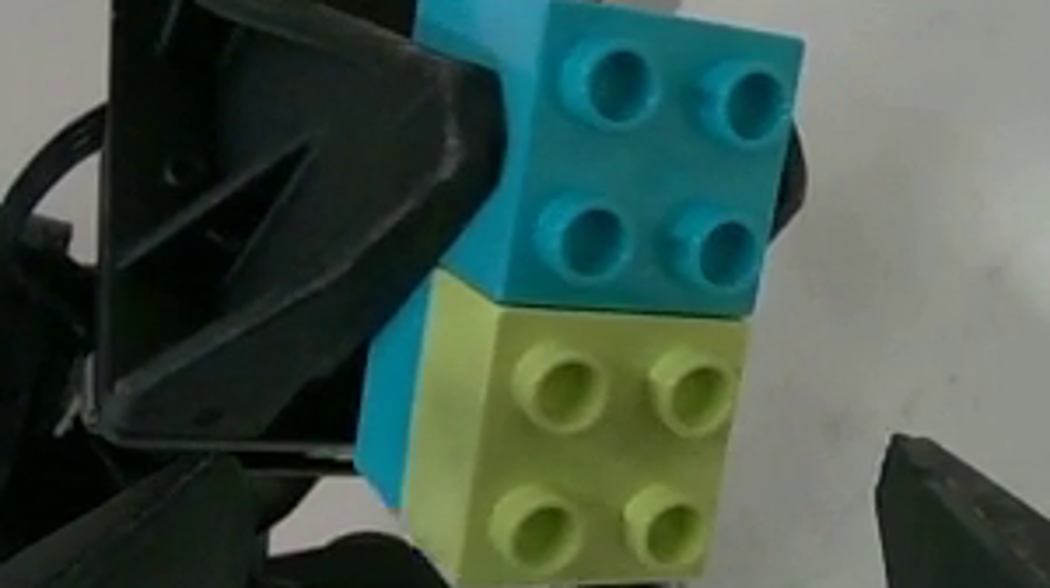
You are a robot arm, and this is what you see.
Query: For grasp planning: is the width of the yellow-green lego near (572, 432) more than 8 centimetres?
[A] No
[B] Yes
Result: [A]
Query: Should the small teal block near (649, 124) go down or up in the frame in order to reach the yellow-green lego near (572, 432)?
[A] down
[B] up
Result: [A]
